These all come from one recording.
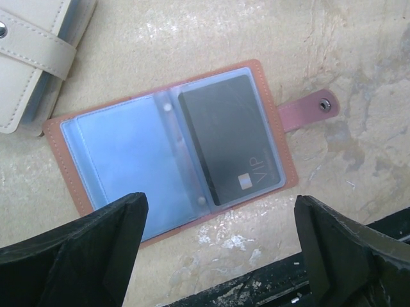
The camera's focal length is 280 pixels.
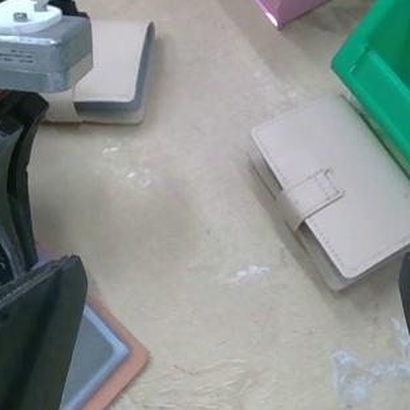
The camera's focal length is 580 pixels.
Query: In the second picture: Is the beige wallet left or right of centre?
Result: right
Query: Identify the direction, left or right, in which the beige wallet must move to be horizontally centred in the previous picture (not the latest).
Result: right
